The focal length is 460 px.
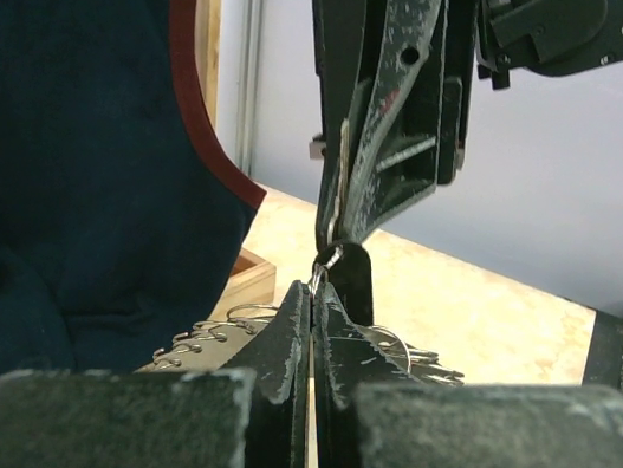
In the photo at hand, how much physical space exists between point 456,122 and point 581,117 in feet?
1.719

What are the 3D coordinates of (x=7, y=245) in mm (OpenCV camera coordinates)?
(-259, 10, 389)

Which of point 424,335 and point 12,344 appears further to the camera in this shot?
point 424,335

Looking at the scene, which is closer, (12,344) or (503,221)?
(12,344)

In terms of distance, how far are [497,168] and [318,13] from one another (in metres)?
0.584

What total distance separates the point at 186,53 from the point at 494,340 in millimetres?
446

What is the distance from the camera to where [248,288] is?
498mm

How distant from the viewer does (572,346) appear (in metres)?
0.538

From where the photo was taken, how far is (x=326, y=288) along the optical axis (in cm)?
13.7

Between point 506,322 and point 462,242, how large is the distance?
225mm

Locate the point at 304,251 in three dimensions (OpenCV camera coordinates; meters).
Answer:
(-0.010, 0.025, 0.671)

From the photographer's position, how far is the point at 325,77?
0.621 ft

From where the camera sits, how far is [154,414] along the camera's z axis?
0.032 metres

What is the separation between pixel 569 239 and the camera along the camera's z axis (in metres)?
0.678

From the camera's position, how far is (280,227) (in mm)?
731

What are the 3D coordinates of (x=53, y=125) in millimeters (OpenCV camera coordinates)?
(-183, -77, 325)

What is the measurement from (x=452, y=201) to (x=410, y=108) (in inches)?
22.98

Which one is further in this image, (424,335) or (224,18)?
(224,18)

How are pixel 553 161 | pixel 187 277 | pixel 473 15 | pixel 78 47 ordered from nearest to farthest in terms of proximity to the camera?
1. pixel 473 15
2. pixel 78 47
3. pixel 187 277
4. pixel 553 161

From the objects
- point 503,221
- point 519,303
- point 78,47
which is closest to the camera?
point 78,47

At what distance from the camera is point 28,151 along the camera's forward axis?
339 millimetres

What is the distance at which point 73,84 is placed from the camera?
30.8 cm

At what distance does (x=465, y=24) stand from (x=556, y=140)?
1.718 ft
